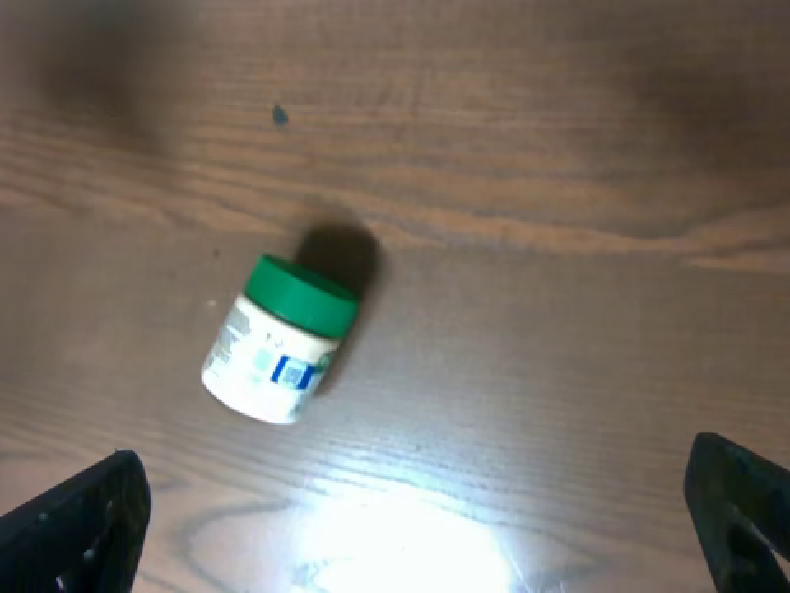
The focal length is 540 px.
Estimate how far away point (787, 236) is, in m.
0.296
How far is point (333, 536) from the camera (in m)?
0.346
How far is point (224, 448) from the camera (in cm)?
36.6
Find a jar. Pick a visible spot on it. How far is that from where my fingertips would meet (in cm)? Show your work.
Where the fingertips would meet: pixel (403, 490), depth ≈ 9.5 cm
Jar: pixel (290, 318), depth ≈ 29.4 cm
Forward = object depth − fingertip depth = 29.4 − 9.5 = 19.9 cm
Right of the fingertips ≈ -6.3 cm
Down from the fingertips ≈ -2.1 cm
Total distance = √(forward² + right² + down²) = √(19.9² + (-6.3)² + (-2.1)²) = 21.0 cm
